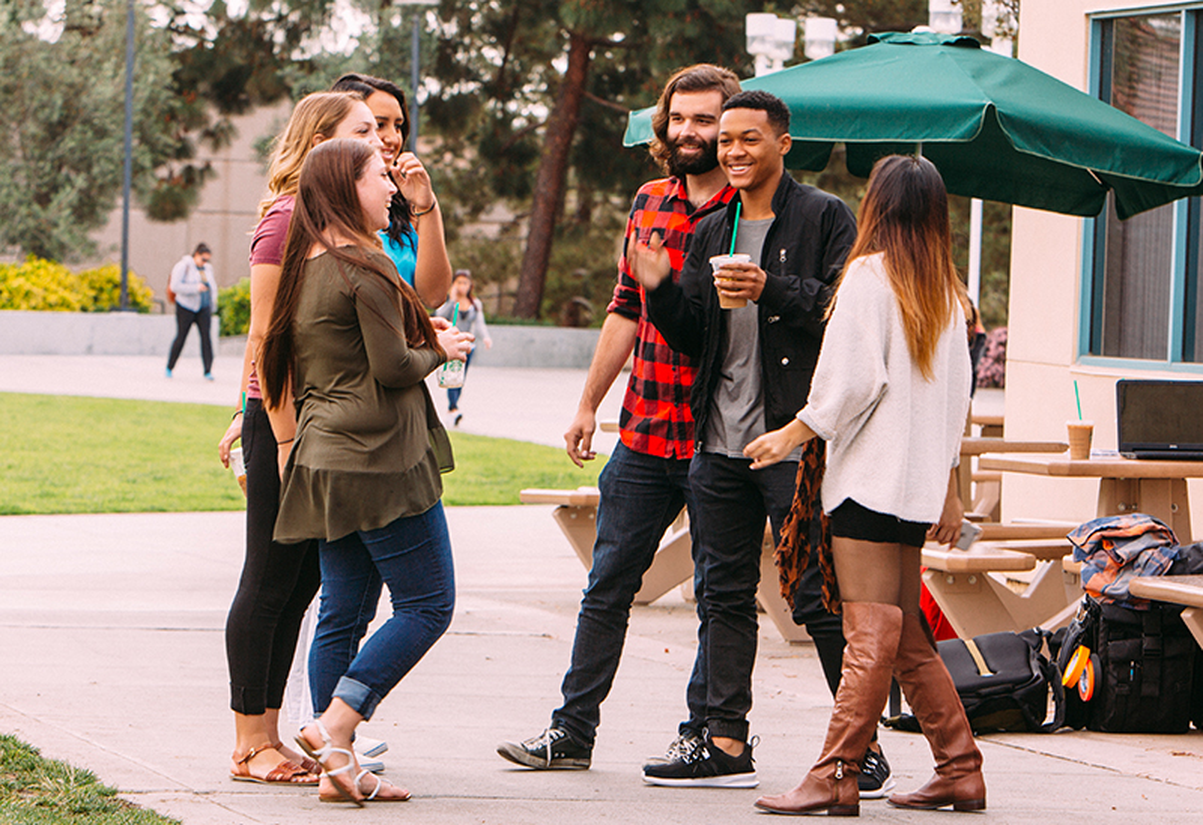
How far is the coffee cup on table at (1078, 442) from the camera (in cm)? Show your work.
Edges: (1079, 420), (1079, 459)
True span ~ 16.8 cm
Apparent span = 459 - 420 = 39 px
Focal length ~ 3060 px
Distance from the camera = focal length * true span / apparent span = 3060 * 16.8 / 39 = 1318.2 cm
